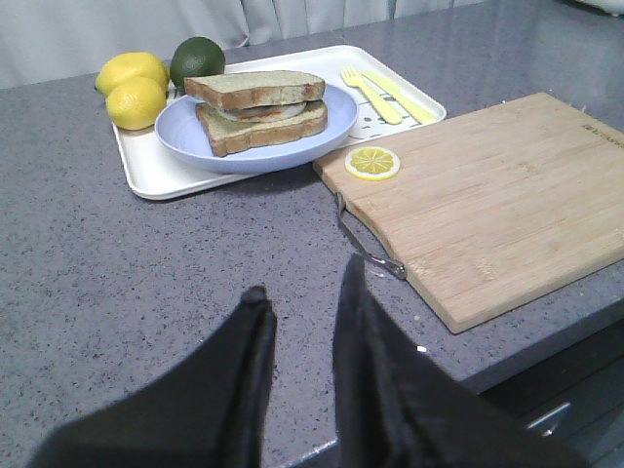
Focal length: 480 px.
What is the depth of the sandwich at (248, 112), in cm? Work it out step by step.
True size ≈ 14.7 cm
Opposite edges: (198, 118), (325, 104)
Size in the image = sqrt((325 - 198)^2 + (118 - 104)^2) = 128 px
Depth = focal length * true size / size in the image = 480 * 14.7 / 128 = 55.1 cm
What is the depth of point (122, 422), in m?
0.063
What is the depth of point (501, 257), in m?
0.390
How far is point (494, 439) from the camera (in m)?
0.064
